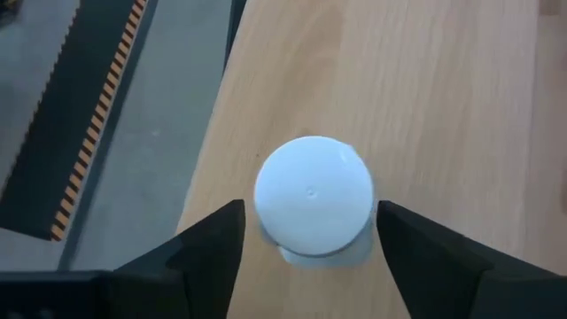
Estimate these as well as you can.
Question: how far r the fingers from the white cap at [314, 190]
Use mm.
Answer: The Euclidean distance from the gripper fingertips to the white cap at [314, 190] is 22 mm.

